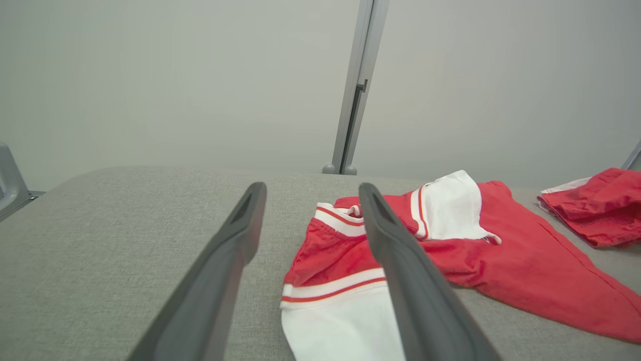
the garment located at 525,266 depth (from camera): 25.9 cm
the spot at pixel 92,172 depth value: 41.4 cm
the spot at pixel 272,221 depth value: 30.7 cm
camera depth of the spot at pixel 299,117: 70.2 cm
distance the garment located at 525,266 to the spot at pixel 398,147: 54.5 cm
the spot at pixel 398,147 distance from viewpoint: 77.2 cm
estimated depth of the spot at pixel 275,156: 75.5 cm
straight-line distance the spot at pixel 113,221 to the spot at pixel 272,221: 18.3 cm
